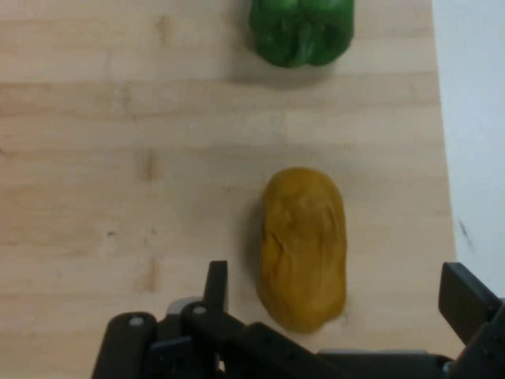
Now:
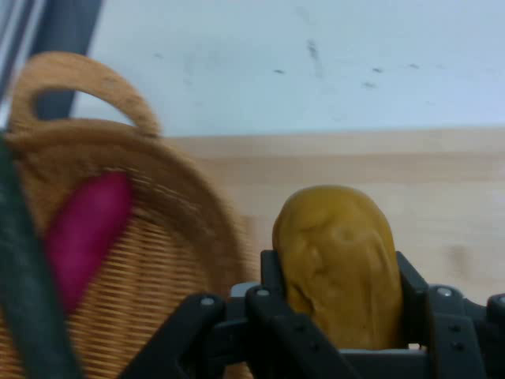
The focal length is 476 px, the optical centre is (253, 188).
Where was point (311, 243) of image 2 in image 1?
moved
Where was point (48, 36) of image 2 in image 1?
out of view
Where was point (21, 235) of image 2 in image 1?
out of view
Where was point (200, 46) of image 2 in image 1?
out of view
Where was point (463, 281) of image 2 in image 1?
[163, 52]
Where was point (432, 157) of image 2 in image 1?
out of view
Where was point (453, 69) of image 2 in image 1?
out of view
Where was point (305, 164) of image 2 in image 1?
out of view
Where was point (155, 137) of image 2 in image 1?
out of view
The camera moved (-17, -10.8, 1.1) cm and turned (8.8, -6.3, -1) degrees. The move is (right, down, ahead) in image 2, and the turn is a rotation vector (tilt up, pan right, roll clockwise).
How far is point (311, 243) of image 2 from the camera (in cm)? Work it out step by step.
Match in image 1: it moved, so can't triangulate
Depth by eye ≈ 15.1 cm
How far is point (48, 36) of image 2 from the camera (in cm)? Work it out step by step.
Match in image 1: out of view, so can't triangulate
Depth by eye ≈ 45.3 cm
